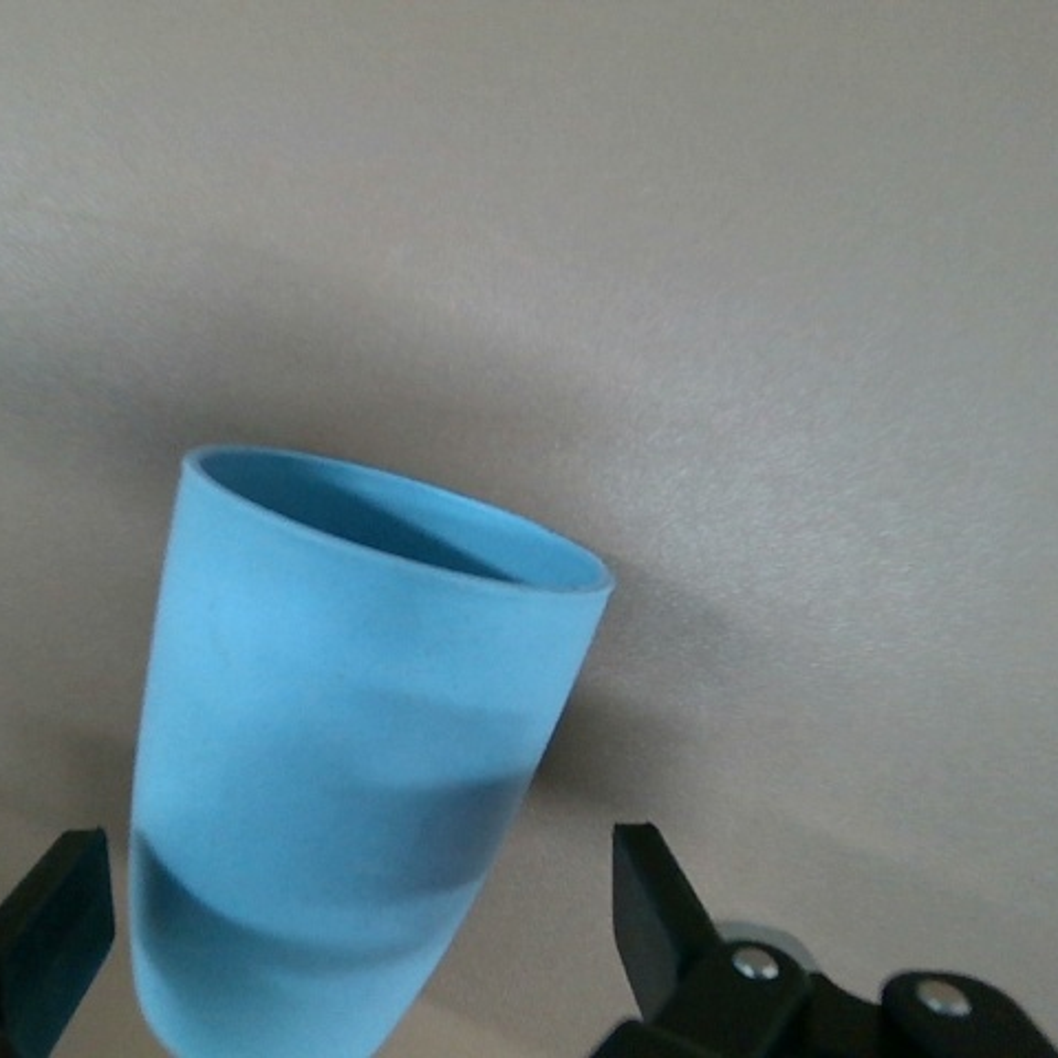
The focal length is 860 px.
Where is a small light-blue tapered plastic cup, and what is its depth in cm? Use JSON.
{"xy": [373, 633], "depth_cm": 12.2}
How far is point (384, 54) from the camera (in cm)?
18.7
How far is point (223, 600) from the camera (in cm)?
12.9
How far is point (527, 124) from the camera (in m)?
0.185
